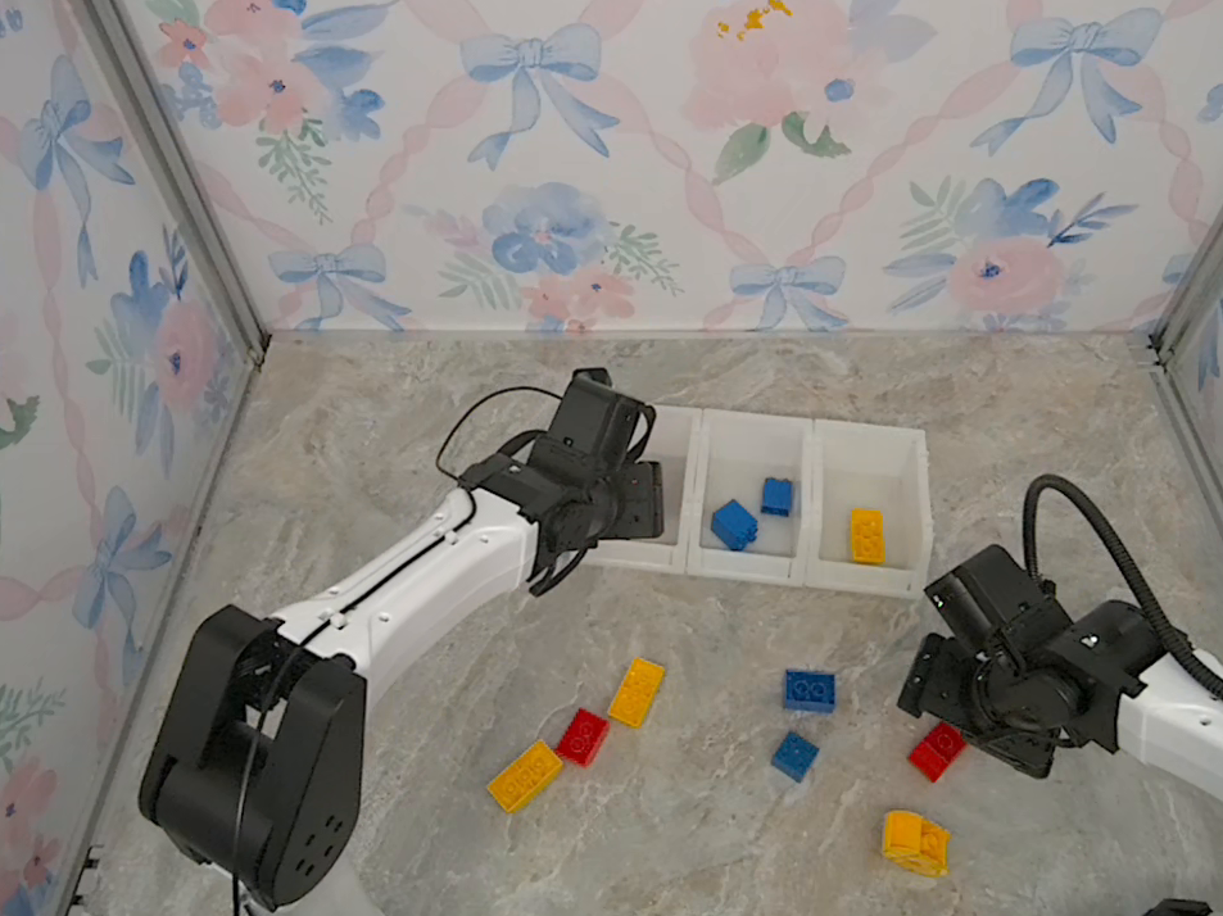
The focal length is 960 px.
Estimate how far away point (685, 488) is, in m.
0.990
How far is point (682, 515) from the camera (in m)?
0.975
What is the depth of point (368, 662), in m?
0.485
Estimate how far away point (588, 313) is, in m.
1.241
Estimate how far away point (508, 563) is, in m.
0.613
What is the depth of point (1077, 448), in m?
1.126
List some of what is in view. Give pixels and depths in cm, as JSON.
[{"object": "blue flat lego brick", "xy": [805, 692], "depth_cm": 91.4}, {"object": "yellow curved lego brick", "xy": [869, 531], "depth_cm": 102.7}, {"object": "yellow lego brick", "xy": [637, 694], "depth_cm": 91.1}, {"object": "yellow lego brick", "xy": [513, 787], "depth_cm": 85.6}, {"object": "yellow arched lego brick", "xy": [909, 839], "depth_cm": 80.7}, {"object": "small blue lego cube", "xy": [796, 756], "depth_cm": 87.3}]
